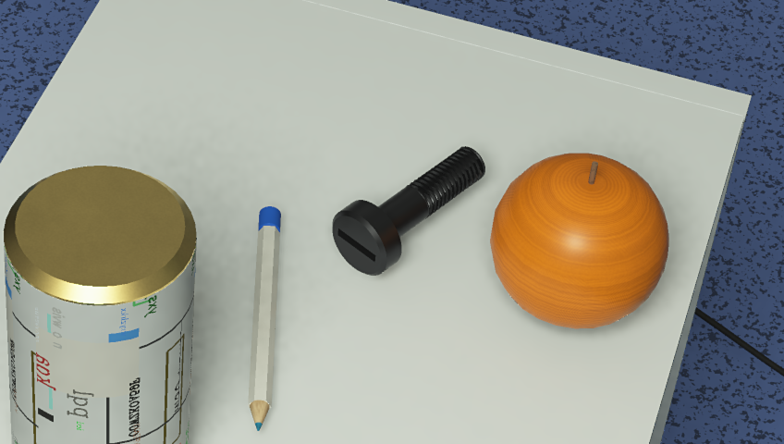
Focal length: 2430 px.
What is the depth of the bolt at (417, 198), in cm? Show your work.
Physical size ≈ 7.5 cm
Endpoints: (342, 256), (478, 153)
Size in pixels = sqrt((478 - 342)^2 + (256 - 153)^2) = 171 px
Distance from the camera = focal length * physical size / size in pixels = 2430 * 7.5 / 171 = 106.6 cm
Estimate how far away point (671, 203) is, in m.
1.038
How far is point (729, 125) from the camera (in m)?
1.076
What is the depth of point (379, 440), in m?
0.933
